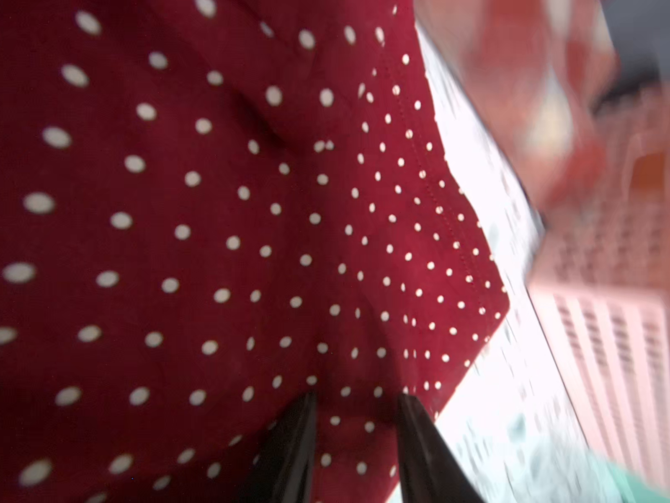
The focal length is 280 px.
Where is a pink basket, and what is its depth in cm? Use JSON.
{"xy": [612, 281], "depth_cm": 18.2}
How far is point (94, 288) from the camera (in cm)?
6.2
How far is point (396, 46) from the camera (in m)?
0.116
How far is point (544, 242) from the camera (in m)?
0.234
